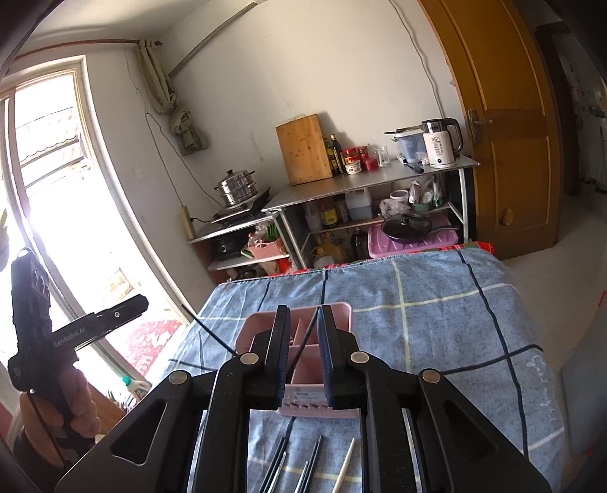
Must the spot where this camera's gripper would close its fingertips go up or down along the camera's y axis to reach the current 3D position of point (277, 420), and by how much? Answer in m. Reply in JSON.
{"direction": "down", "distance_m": 0.219}

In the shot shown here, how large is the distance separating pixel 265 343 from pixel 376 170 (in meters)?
1.395

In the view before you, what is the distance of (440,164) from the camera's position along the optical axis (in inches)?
36.71

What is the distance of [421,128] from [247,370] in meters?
1.262

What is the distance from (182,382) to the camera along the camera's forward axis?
0.064m

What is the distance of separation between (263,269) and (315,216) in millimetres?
601

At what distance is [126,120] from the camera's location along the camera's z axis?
1017mm

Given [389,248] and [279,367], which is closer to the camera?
[279,367]

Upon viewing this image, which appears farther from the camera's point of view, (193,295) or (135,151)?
(193,295)

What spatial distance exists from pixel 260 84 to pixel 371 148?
899 mm

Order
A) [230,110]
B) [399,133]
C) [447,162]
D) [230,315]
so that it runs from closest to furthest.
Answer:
[230,315] < [447,162] < [399,133] < [230,110]

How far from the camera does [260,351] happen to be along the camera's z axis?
88mm

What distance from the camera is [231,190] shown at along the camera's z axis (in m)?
1.418

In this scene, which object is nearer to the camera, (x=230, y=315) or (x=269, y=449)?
(x=269, y=449)

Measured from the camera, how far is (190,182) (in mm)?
1569

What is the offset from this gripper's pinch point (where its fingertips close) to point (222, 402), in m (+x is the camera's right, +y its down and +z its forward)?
(-0.024, 0.007, -0.074)

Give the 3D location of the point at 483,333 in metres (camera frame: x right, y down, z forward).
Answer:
(0.290, 0.127, 0.273)

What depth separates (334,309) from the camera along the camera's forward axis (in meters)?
0.285

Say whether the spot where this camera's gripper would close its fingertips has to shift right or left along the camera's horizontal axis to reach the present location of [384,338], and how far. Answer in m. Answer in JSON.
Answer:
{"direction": "right", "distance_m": 0.140}

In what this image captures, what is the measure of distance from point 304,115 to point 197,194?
98.4 centimetres

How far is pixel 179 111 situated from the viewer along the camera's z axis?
1.384 m

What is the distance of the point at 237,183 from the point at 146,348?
169.9 centimetres

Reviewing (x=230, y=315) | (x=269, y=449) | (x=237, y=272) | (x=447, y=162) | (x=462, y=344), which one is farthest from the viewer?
(x=237, y=272)

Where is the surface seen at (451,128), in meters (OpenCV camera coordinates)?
(0.737, -0.622, 0.850)

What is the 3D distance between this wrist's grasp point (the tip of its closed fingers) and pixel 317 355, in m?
0.160

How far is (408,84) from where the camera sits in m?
1.078

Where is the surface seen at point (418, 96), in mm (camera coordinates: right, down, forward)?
(747, -1016, 1101)
